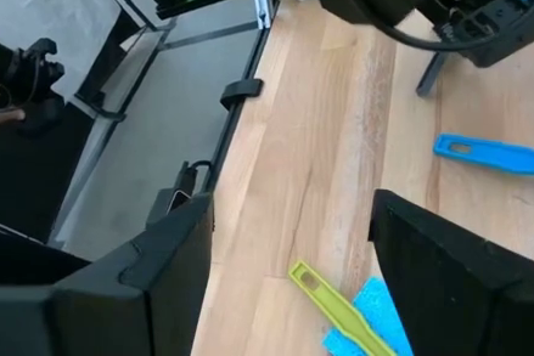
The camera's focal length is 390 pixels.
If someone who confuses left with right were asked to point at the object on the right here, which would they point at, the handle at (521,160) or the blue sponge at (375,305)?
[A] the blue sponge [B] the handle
[A] the blue sponge
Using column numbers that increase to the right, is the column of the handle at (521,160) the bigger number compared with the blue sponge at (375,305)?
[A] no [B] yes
[B] yes
